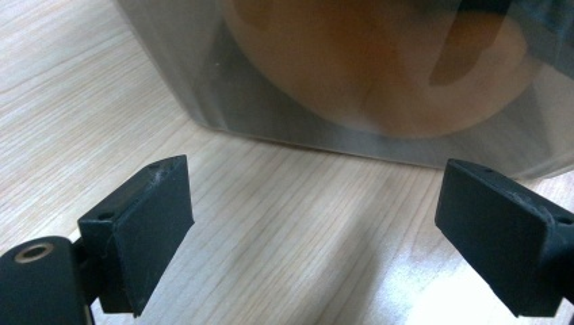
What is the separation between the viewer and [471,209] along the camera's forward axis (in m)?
0.08

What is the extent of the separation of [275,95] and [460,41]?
0.05m

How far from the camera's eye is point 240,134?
0.15m

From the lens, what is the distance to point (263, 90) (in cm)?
9.7

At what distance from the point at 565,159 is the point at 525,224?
0.06 meters

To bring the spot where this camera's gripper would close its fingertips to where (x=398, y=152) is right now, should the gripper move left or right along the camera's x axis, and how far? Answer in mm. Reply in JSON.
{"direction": "right", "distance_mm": 40}

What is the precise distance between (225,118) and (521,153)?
112 millimetres

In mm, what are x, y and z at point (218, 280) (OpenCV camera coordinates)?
(-28, 48, 120)

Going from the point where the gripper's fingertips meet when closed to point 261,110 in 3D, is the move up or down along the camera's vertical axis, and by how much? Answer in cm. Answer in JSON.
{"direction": "up", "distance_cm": 2.7}

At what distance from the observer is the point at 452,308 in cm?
11.7

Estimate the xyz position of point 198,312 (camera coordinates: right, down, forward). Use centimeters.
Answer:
(-3.5, 5.9, 11.5)

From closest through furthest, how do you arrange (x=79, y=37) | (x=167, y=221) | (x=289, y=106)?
(x=167, y=221) → (x=289, y=106) → (x=79, y=37)

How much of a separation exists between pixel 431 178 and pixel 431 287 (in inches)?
2.01

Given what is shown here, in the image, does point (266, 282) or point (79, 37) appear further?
point (79, 37)

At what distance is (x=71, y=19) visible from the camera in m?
0.19

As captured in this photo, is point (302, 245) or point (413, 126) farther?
point (302, 245)

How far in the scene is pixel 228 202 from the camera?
0.445 ft

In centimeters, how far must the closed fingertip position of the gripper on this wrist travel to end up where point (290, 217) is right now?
2.7

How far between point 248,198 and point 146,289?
0.227ft

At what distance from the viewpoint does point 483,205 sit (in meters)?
0.08

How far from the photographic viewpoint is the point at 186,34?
82mm

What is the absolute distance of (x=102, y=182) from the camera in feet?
0.46

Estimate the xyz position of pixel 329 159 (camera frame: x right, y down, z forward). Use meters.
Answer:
(0.021, -0.002, 0.147)

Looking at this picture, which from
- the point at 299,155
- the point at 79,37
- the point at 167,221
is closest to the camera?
the point at 167,221

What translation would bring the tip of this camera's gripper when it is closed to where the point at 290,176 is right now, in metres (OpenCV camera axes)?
(-0.008, -0.001, 0.029)
